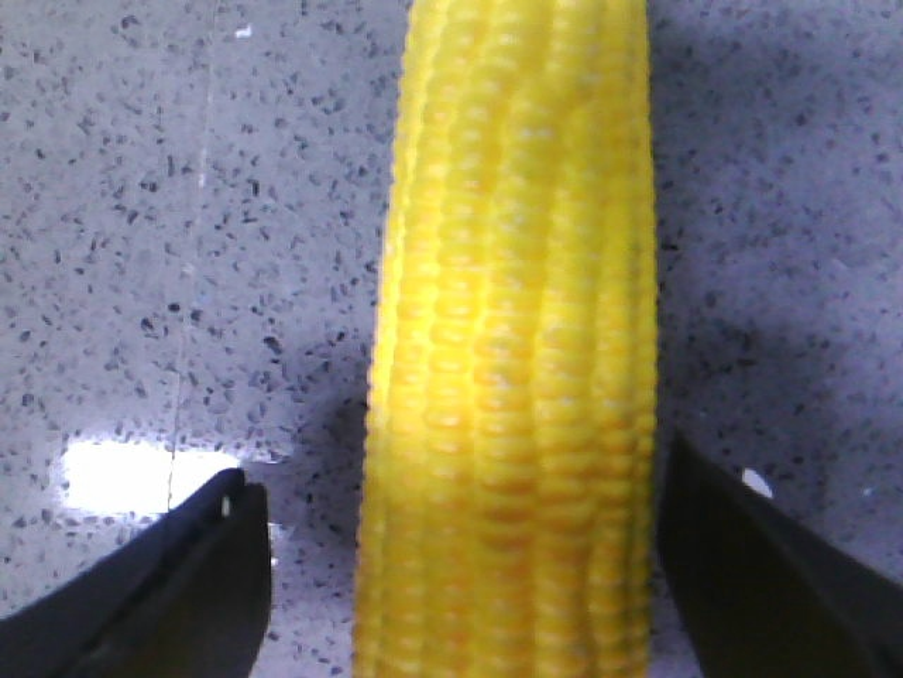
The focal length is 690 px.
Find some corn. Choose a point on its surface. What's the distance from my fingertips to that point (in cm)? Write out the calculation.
Where the fingertips would meet: at (464, 513), depth ≈ 11.7 cm
Corn: at (502, 565), depth ≈ 10.0 cm
Ahead = object depth - fingertip depth = 10.0 - 11.7 = -1.7 cm
Right of the fingertips ≈ 0.5 cm
Down from the fingertips ≈ 0.3 cm
Straight-line distance = √(ahead² + right² + down²) = √((-1.7)² + 0.5² + 0.3²) = 1.8 cm
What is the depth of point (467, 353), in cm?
10.4
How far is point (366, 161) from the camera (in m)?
0.147
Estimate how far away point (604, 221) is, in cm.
10.5
